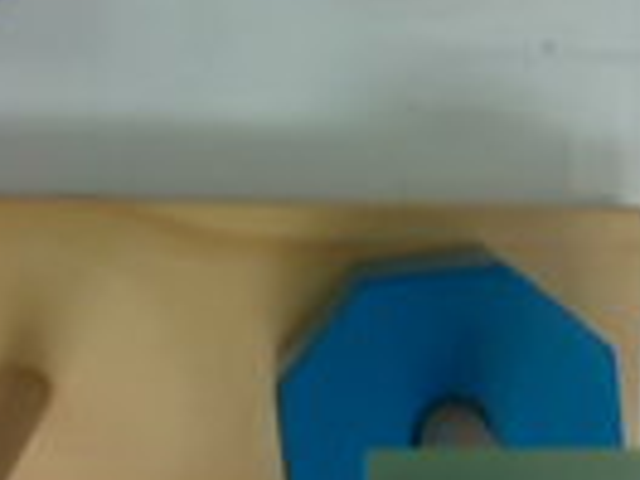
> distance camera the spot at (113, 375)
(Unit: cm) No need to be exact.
33 centimeters
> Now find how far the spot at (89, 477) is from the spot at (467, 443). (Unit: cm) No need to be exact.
9 centimeters
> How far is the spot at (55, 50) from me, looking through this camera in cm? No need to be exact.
34 centimeters
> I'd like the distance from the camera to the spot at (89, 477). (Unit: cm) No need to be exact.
33 centimeters
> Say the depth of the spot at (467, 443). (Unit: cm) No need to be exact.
29 centimeters
